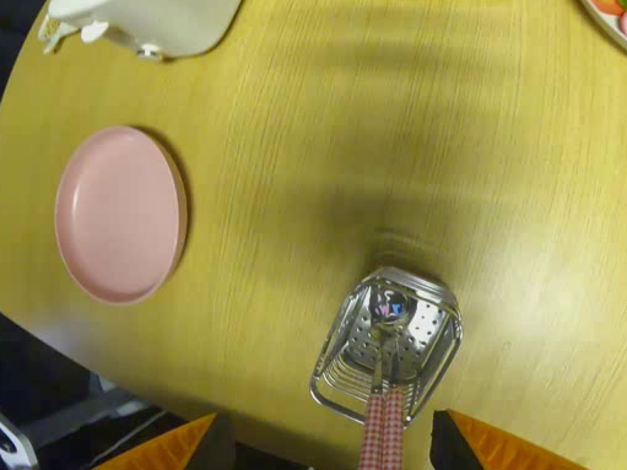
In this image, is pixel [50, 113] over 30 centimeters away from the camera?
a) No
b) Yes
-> b)
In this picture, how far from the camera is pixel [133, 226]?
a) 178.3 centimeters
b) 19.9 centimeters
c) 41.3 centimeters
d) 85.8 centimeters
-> c)
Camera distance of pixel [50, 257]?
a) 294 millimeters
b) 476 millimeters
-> b)
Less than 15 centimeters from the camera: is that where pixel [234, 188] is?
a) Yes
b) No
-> b)
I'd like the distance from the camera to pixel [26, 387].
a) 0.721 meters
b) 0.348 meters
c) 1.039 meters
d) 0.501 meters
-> c)
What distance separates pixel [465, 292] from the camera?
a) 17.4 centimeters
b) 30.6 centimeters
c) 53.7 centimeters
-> b)
